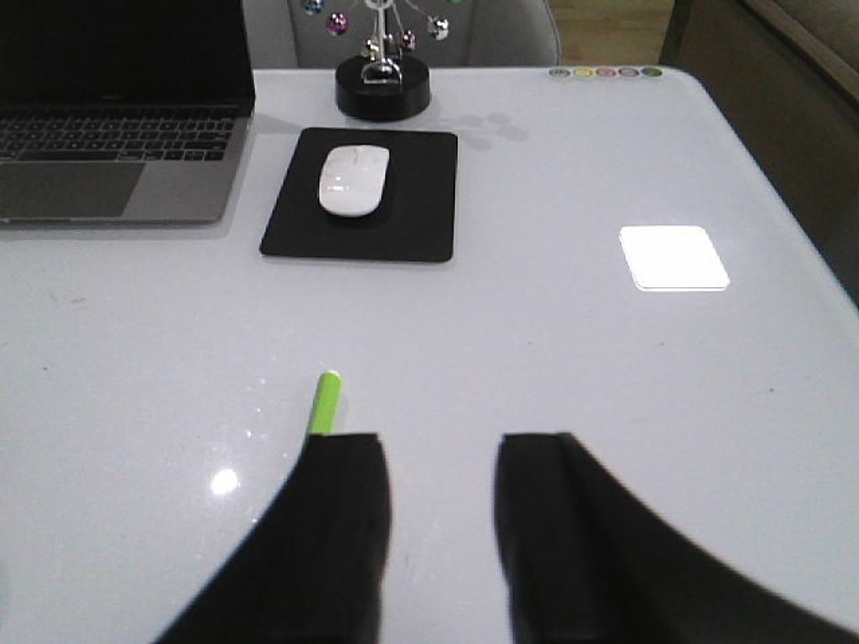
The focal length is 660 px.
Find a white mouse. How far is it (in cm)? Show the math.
Pixel: (353, 168)
Edge pixels: (321, 174), (382, 185)
Span in pixels = √((382 - 321)² + (185 - 174)²) = 62 px
Physical span ≈ 5.7 cm
Depth = focal length · physical span / span in pixels = 660 · 5.7 / 62 = 60.7 cm
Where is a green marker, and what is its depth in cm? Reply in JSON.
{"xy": [329, 383], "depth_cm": 44.5}
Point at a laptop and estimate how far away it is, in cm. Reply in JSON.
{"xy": [126, 94], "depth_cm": 71.3}
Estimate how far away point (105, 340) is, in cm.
49.0
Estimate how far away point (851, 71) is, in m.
1.04
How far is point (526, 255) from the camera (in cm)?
56.3
